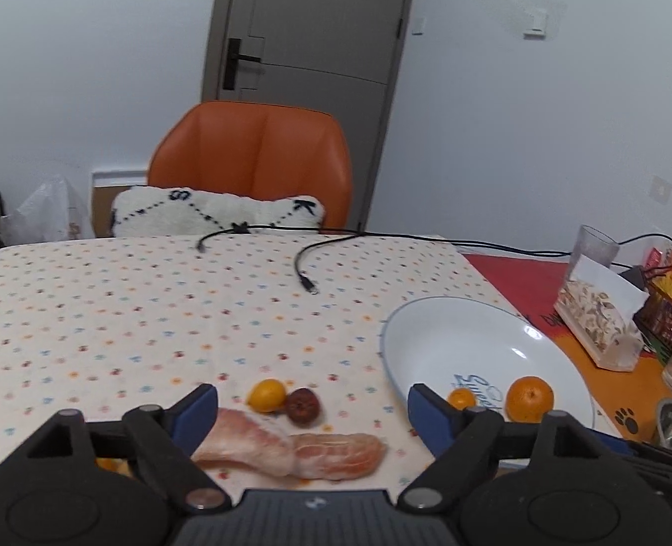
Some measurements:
Operator: Tell me how far it is between the point at (441, 250) and the dark red fruit @ (302, 406).
[1] 214 mm
[2] 420 mm
Robot: [2]
Operator: How far is it from the small yellow-orange fruit @ (266, 395) over to the plate @ (443, 338)?
[1] 308 mm
[2] 501 mm
[3] 189 mm
Robot: [3]
Operator: From where the camera stands, is the plate @ (443, 338) or the orange chair @ (252, 168) closer?
[1] the orange chair
[2] the plate
Robot: [2]
